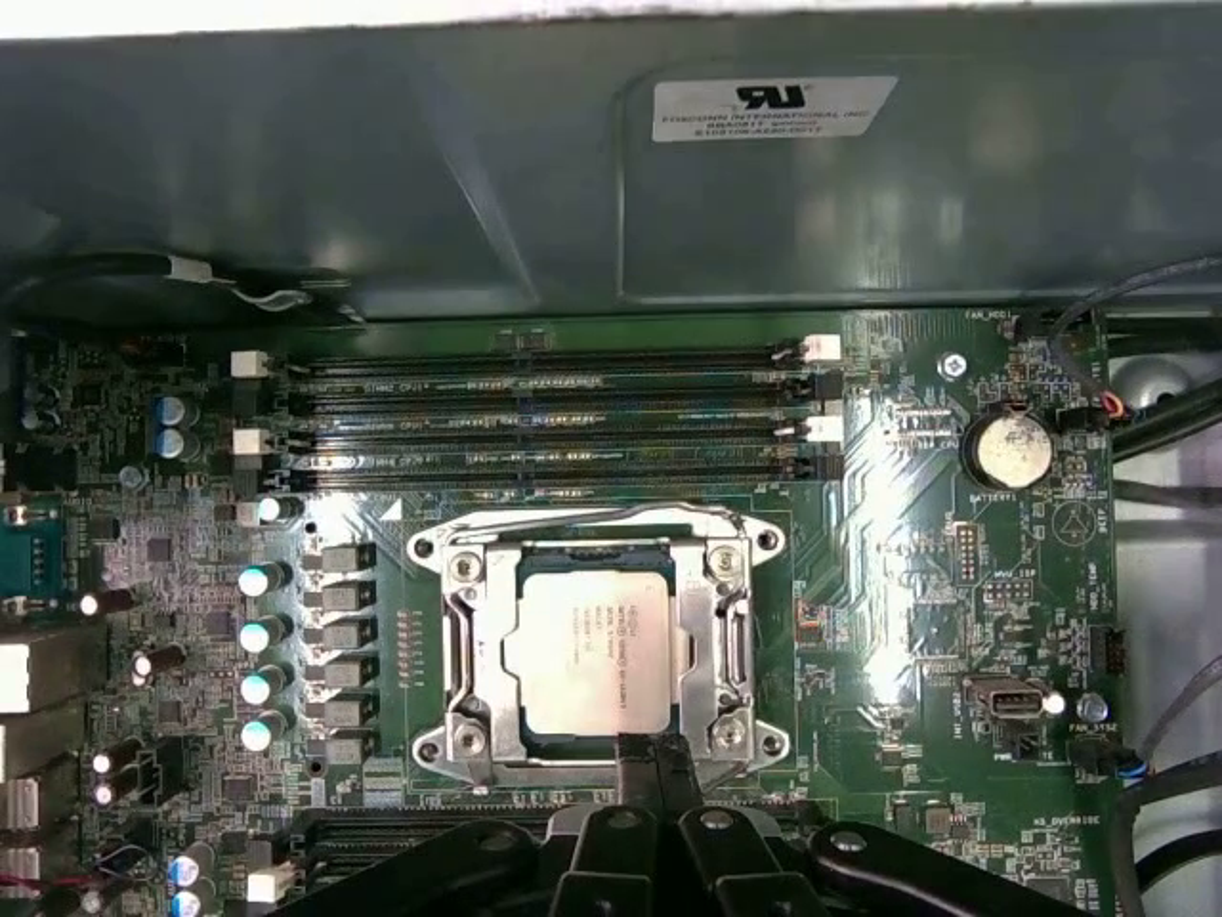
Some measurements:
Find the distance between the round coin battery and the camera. 20.1 centimeters
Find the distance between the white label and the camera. 9.8 centimeters
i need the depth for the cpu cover 20.3 centimeters
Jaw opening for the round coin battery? 2.3 centimeters
